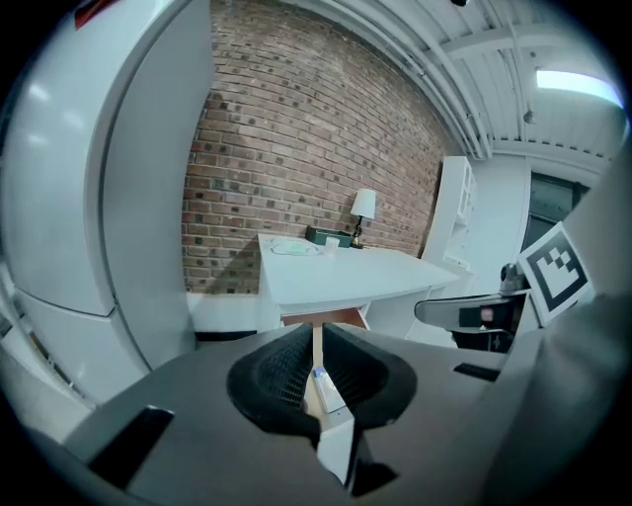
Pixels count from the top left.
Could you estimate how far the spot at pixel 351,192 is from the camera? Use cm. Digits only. 102.4
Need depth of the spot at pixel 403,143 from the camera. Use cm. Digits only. 110.9
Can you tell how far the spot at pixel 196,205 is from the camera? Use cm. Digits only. 63.6
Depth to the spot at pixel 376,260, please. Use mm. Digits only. 837
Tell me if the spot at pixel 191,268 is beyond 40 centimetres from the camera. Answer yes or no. Yes.
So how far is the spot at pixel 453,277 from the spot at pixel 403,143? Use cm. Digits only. 124.2
